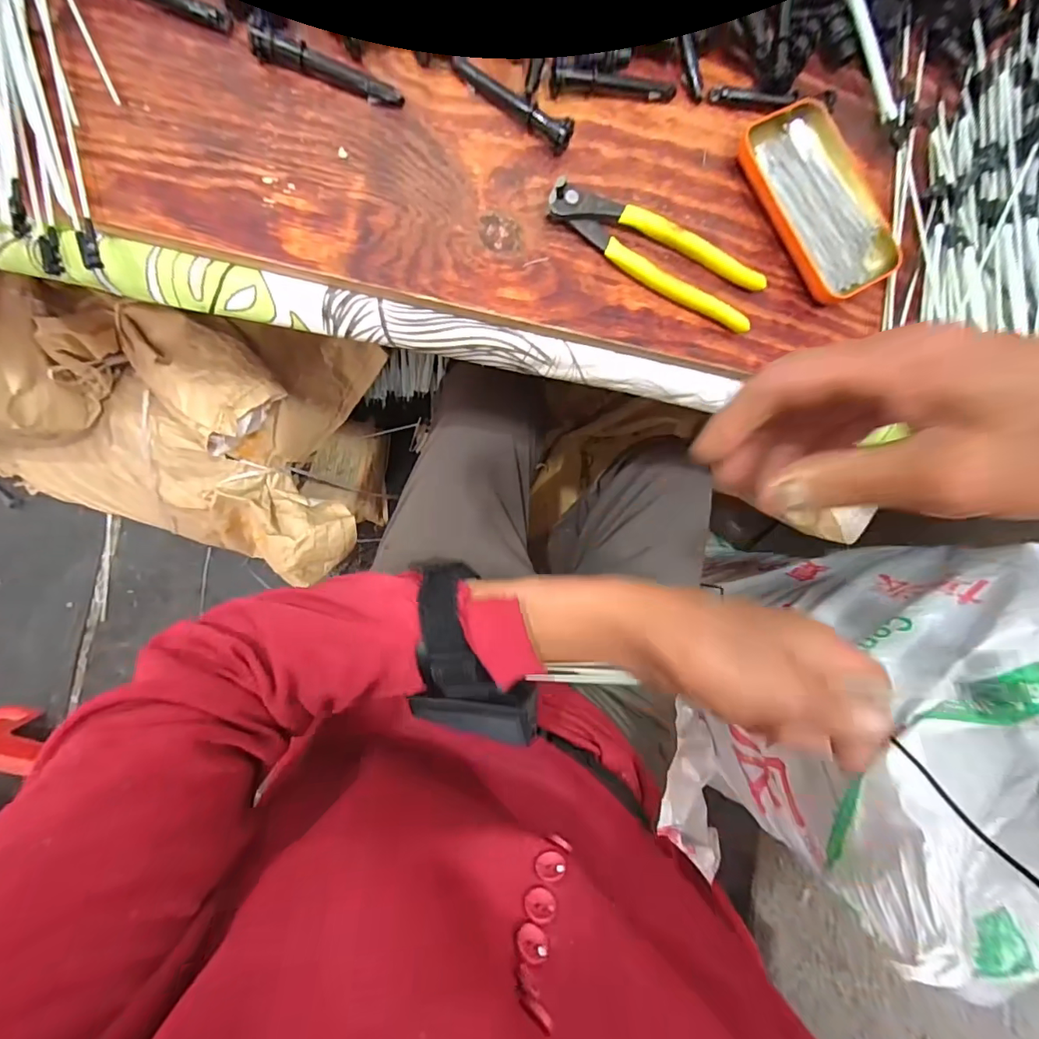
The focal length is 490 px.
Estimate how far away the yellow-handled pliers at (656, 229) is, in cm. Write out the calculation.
Edges: (547, 203), (748, 318)
True span parallel to the image plane ~ 16.6 cm
Apparent span = sqrt((748 - 547)**2 + (318 - 203)**2) = 232 px
Depth = focal length * true span / apparent span = 490 * 16.6 / 232 = 35.1 cm
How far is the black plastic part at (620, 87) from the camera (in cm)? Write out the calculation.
Edges: (549, 81), (676, 88)
True span parallel to the image plane ~ 9.1 cm
Apparent span = sqrt((676 - 549)**2 + (88 - 81)**2) = 127 px
Depth = focal length * true span / apparent span = 490 * 9.1 / 127 = 35.1 cm
